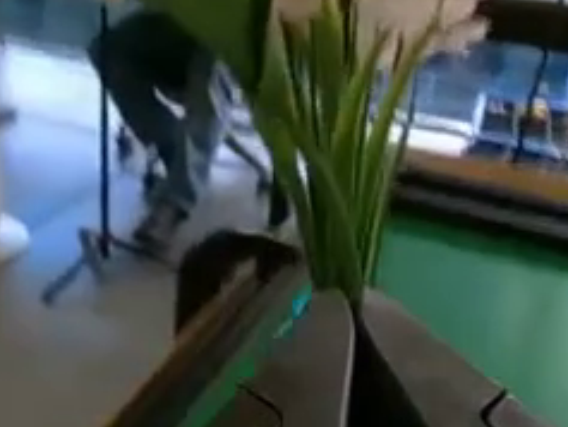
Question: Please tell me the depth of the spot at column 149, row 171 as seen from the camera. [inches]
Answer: Somewhere near 106.2 inches.

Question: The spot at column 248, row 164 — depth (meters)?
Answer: Around 2.893 meters.

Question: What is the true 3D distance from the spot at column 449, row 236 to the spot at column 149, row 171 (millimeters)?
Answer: Looks like 2159 millimeters.

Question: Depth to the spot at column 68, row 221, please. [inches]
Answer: Approximately 97.0 inches.

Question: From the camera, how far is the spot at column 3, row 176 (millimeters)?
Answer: Estimated at 2739 millimeters.

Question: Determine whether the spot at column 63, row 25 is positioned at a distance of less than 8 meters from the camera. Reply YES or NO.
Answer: YES

